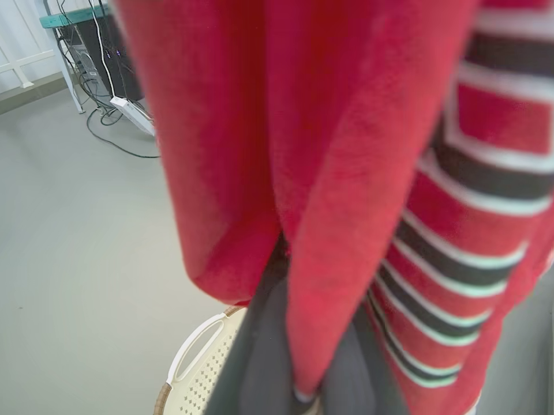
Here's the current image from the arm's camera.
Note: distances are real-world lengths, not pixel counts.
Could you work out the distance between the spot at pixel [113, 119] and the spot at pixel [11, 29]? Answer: Best guess: 53.0 in.
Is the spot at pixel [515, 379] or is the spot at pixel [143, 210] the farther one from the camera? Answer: the spot at pixel [143, 210]
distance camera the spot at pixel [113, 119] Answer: Approximately 62.2 in.
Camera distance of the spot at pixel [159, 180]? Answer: Roughly 41.5 in from the viewpoint.
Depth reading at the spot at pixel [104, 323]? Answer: It's roughly 25.7 in from the lens.
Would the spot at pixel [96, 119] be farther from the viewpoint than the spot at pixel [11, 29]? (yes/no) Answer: no
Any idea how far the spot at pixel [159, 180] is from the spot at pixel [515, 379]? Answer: Close to 43.7 in.
